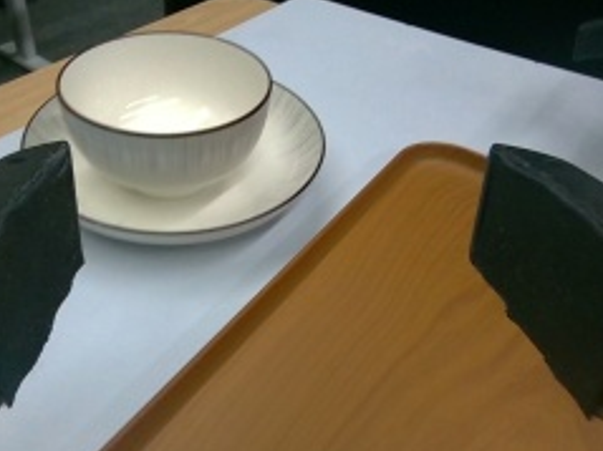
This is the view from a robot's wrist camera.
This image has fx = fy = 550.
The white bowl at pixel (x=162, y=109) and the spot at (x=99, y=21): which is further from the camera?
A: the spot at (x=99, y=21)
B: the white bowl at pixel (x=162, y=109)
Answer:
A
Which is the closer of the two, the spot at (x=291, y=124) or the wooden tray at pixel (x=387, y=379)?
A: the spot at (x=291, y=124)
B: the wooden tray at pixel (x=387, y=379)
Answer:
B
how far away is the spot at (x=425, y=152) from the camera in this shot
A: 65.5 cm
B: 12.5 cm
C: 21.7 cm
D: 37.7 cm
Answer:
D
What is the depth value of the spot at (x=59, y=28)?
A: 202.1 cm
B: 359.5 cm
C: 1138.1 cm
D: 639.6 cm
Answer:
A
Which object has the greater depth, the spot at (x=384, y=416) or the spot at (x=283, y=200)?
A: the spot at (x=384, y=416)
B: the spot at (x=283, y=200)
Answer:
B
Find the distance between the spot at (x=122, y=23) and the camera.
A: 77.3 cm
B: 127.7 cm
C: 211.0 cm
Answer:
C
In three-dimensional space, how far apart are the wooden tray at pixel (x=387, y=379) and the white bowl at pixel (x=162, y=109)?
A: 37.4 cm
B: 11.9 cm
C: 6.7 cm
D: 21.1 cm
Answer:
D
